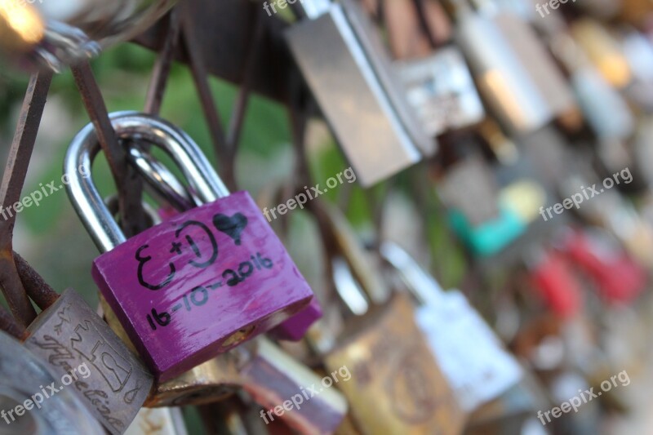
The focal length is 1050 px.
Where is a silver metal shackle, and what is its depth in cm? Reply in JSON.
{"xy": [134, 133], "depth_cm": 24.1}
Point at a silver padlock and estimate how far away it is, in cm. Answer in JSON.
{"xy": [457, 335], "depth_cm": 35.4}
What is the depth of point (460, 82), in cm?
38.5
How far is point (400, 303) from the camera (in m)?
0.31
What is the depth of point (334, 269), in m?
0.34
